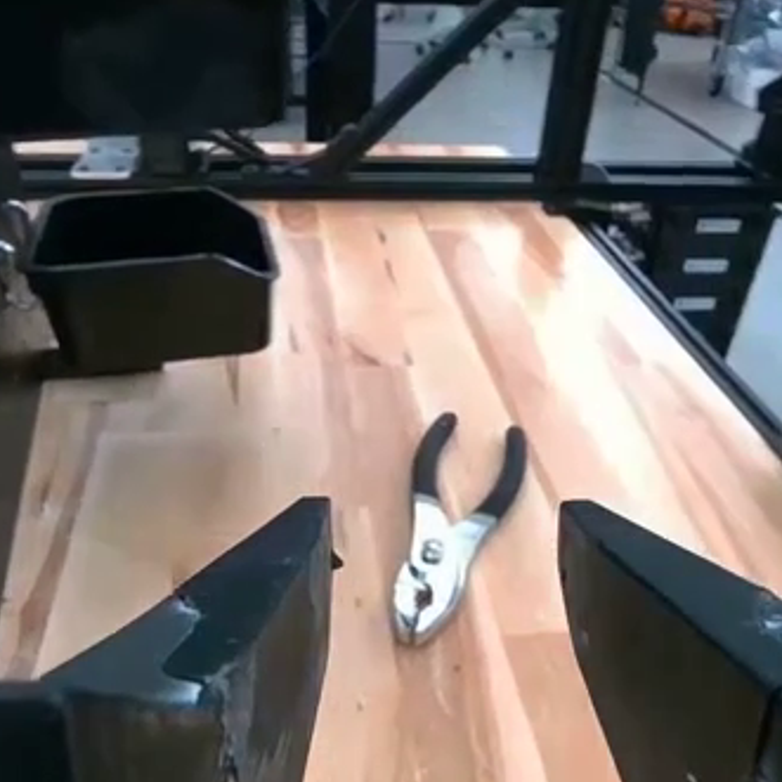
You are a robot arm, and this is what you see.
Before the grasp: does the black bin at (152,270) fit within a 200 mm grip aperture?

yes

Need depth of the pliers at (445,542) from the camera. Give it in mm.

331 mm

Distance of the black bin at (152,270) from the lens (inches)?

12.8 in

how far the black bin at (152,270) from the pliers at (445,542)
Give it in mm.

171 mm

